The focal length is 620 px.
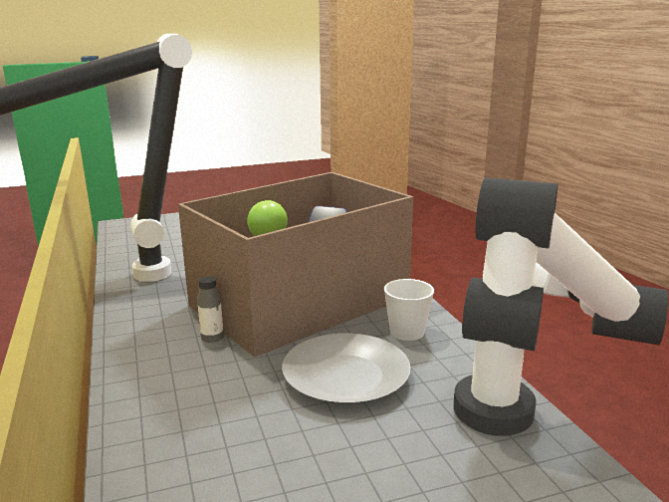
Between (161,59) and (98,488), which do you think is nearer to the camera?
(98,488)

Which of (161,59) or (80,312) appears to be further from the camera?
(161,59)

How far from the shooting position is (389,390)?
0.951m

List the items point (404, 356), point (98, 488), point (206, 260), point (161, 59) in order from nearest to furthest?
point (98, 488)
point (404, 356)
point (206, 260)
point (161, 59)

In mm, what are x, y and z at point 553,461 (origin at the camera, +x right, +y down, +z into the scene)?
(291, 281, 834)

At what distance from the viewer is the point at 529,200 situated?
82.1 cm

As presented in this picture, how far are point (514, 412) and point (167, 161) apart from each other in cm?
87.2

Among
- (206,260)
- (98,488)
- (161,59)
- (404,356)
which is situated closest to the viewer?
(98,488)

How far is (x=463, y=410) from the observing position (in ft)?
2.949

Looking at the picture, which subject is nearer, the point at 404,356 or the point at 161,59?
the point at 404,356

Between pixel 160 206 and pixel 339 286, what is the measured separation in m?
0.468

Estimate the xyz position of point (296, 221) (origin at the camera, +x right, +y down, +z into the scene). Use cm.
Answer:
(-8.6, -6.5, 138.0)

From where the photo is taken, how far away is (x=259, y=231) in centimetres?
117.6

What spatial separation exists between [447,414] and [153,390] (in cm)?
46.4

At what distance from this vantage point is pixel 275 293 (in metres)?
1.072

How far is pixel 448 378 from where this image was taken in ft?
3.340

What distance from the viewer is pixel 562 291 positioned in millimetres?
1089

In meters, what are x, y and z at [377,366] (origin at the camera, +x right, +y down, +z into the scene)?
(0.073, 0.195, 1.048)

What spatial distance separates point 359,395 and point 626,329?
16.70 inches

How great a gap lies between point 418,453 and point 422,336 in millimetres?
325

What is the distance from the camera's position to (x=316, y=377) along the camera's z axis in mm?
1015

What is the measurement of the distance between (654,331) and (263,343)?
0.627m

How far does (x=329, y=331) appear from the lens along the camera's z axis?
3.837ft
